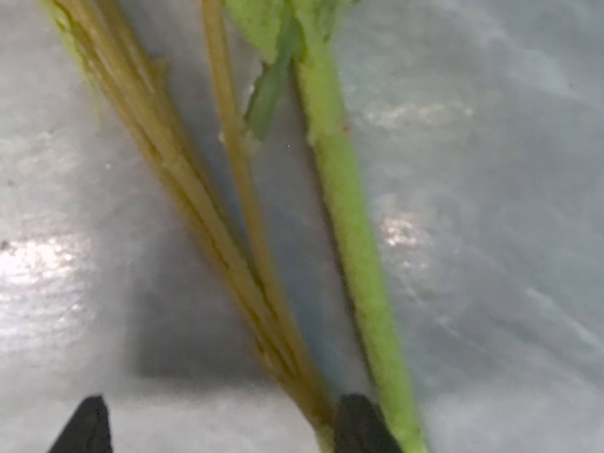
Of point column 361, row 338 and point column 397, row 32, which one is farther from the camera? My answer is point column 361, row 338.
Please report the distance between the lens and point column 217, row 423. Measure in inches. It's about 4.7 inches away.
distance camera point column 429, row 250
Measure in inches. Estimated at 4.3 inches.
